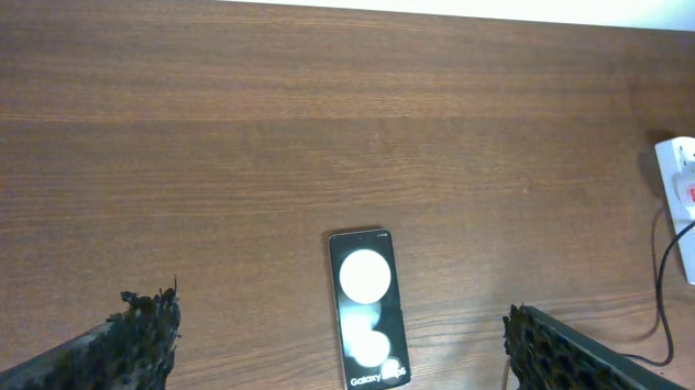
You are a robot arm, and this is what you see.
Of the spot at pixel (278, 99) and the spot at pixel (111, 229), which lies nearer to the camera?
The spot at pixel (111, 229).
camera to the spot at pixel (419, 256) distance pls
40.8 cm.
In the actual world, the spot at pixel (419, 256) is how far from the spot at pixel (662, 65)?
52.6 cm.
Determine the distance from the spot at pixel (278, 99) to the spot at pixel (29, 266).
28.8 cm.
